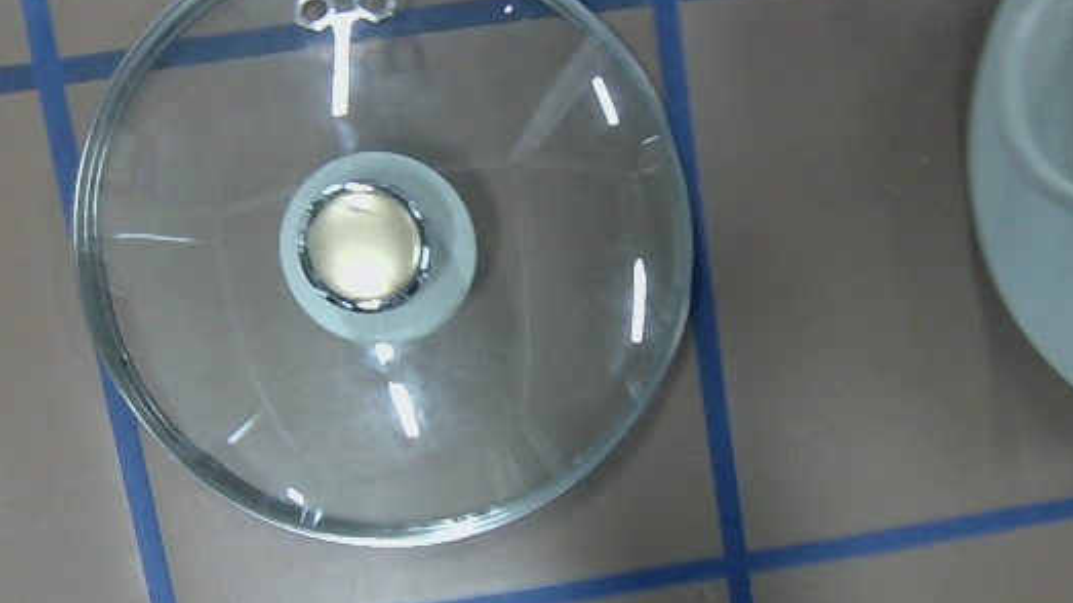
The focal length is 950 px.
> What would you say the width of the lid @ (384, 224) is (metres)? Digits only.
0.239
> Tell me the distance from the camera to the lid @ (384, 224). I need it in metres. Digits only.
0.320
